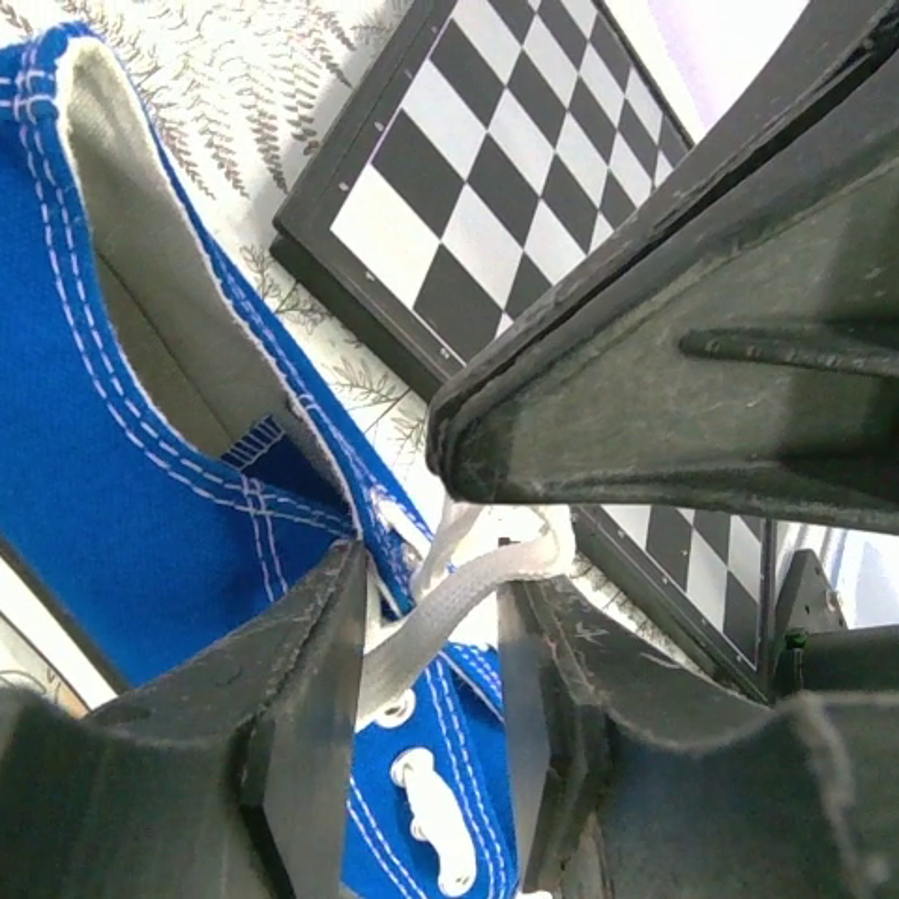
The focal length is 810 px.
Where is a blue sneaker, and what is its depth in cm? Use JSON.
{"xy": [51, 375], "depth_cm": 12.8}
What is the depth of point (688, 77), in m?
0.60
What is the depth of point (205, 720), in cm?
6.8
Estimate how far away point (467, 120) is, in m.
0.31
